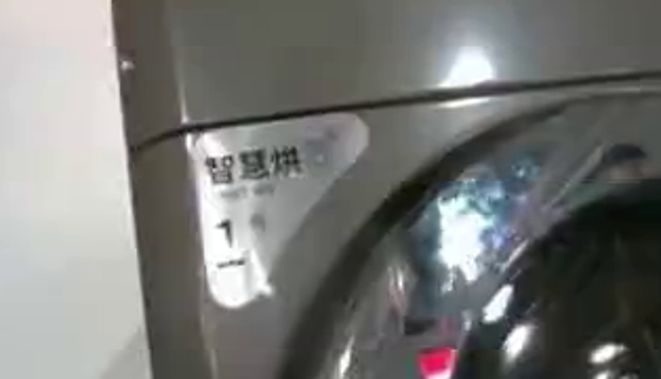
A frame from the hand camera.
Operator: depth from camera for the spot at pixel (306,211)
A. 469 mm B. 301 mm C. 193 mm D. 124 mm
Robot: A. 469 mm
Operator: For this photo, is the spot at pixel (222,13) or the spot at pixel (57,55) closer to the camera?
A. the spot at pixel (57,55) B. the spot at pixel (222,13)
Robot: B. the spot at pixel (222,13)
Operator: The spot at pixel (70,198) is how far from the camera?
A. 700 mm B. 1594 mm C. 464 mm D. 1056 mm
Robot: D. 1056 mm
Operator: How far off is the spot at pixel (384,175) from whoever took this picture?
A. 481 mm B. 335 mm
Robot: A. 481 mm
